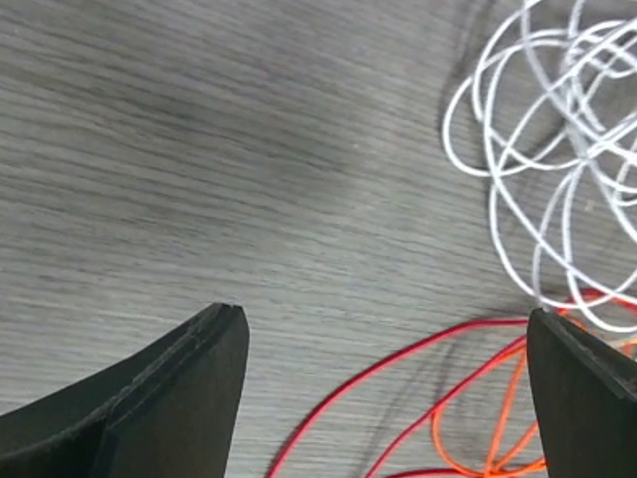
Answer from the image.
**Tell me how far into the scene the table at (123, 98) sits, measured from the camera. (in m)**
Roughly 0.165 m

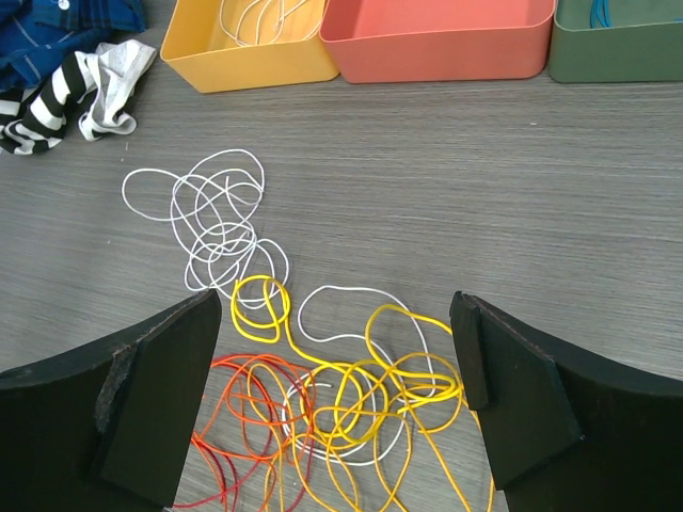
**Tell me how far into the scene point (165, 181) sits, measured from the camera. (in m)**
Roughly 0.452 m

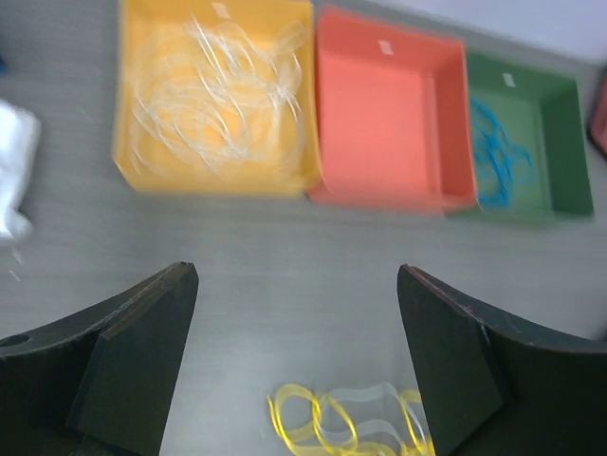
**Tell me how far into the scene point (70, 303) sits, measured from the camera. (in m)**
Roughly 0.328 m

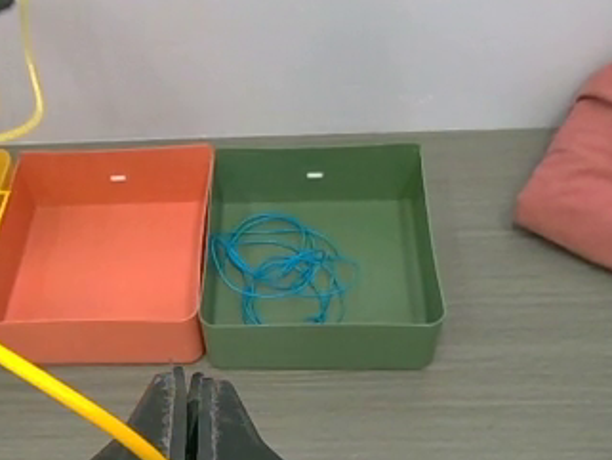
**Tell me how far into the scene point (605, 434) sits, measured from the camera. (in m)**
Roughly 0.553 m

